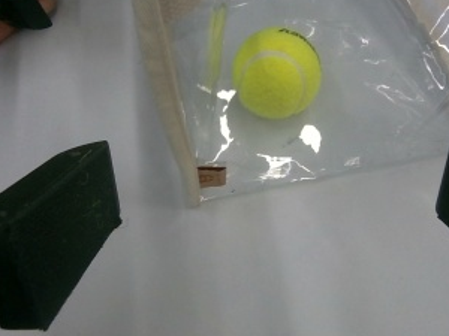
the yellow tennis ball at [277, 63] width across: 0.062 m
